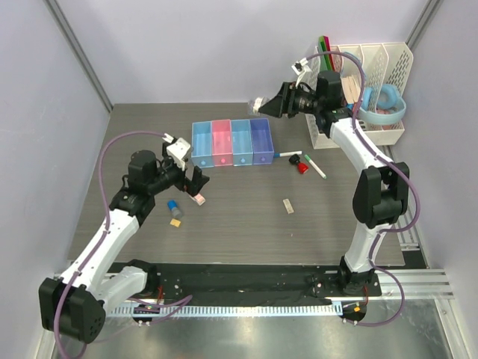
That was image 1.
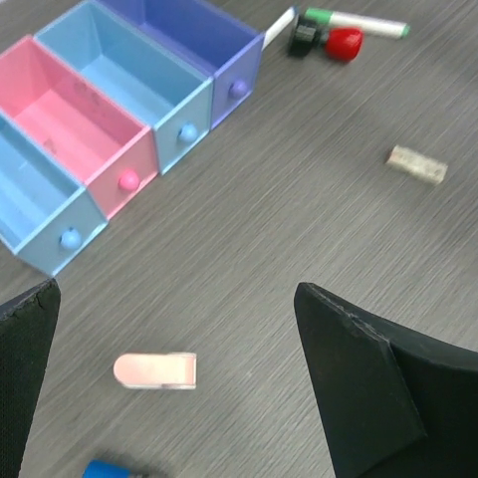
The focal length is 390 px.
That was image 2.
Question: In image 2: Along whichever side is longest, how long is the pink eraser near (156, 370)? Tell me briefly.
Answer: Around 6 centimeters, longest side.

